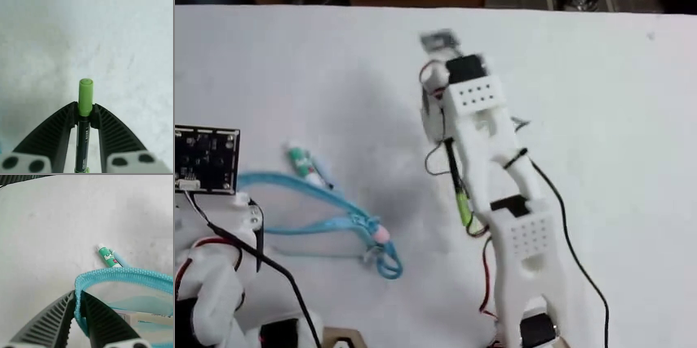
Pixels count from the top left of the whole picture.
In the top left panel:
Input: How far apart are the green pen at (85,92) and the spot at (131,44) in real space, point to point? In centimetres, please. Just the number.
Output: 9.9
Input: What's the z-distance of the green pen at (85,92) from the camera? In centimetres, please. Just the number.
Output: 13.1
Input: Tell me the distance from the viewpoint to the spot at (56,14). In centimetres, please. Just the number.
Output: 18.8
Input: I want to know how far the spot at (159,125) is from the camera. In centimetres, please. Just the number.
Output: 22.5
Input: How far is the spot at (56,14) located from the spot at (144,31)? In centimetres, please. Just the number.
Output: 10.3
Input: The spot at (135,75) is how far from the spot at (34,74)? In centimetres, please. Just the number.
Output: 13.0
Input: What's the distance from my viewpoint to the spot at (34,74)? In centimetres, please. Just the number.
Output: 21.2
